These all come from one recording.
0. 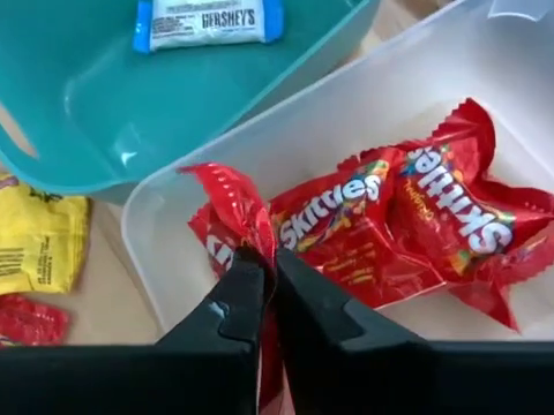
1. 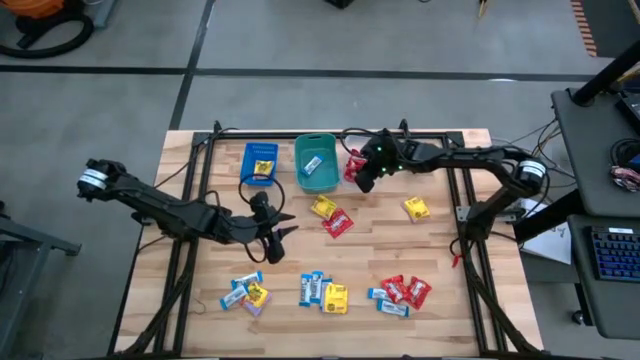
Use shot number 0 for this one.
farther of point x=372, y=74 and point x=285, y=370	point x=372, y=74
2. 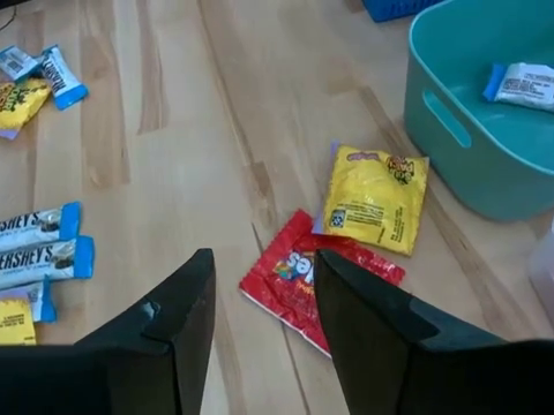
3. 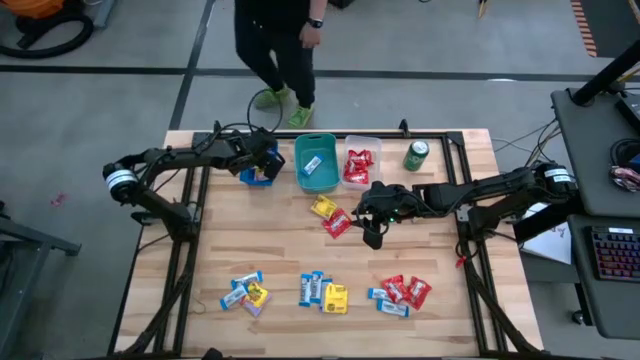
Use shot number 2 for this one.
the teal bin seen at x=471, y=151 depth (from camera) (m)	0.227
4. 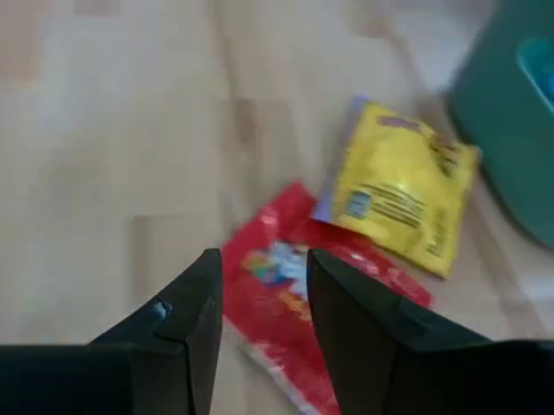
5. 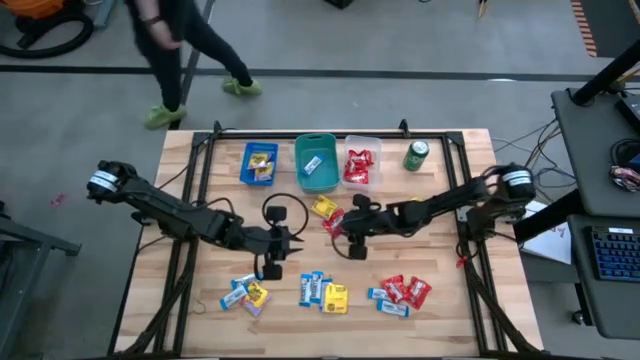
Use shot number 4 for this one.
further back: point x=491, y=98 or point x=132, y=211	point x=491, y=98
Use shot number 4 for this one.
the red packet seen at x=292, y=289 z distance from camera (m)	0.159
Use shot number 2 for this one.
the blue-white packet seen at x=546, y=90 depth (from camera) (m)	0.295
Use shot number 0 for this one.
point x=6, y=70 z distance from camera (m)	0.181
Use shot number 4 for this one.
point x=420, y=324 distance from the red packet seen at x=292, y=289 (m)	0.094
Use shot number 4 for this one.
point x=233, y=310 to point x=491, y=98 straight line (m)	0.159
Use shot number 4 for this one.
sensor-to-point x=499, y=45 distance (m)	0.183
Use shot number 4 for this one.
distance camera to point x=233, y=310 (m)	0.153
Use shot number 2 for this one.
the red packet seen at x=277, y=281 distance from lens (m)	0.253
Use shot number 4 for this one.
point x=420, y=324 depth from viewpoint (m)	0.068
